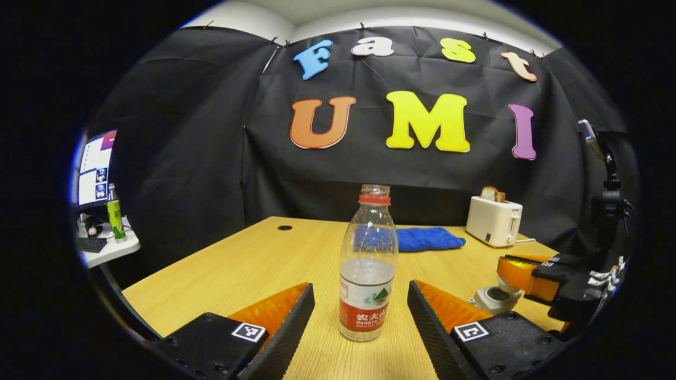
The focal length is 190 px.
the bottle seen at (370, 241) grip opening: 5.0 cm.
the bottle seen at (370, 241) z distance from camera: 15.7 cm.
